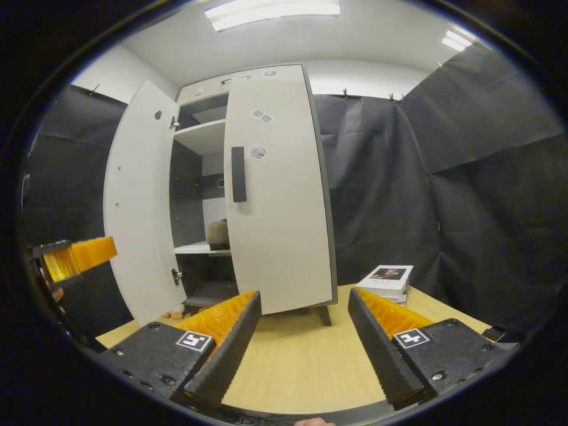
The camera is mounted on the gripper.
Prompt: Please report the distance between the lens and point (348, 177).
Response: 1.018 metres.

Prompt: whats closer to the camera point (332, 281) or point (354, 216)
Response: That would be point (332, 281).

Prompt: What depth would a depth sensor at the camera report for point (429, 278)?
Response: Around 0.902 metres.

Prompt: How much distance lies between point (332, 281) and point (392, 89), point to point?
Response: I get 1.580 metres.

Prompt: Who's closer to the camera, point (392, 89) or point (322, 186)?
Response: I'd say point (322, 186).

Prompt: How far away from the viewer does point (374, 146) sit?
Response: Close to 1.018 metres.

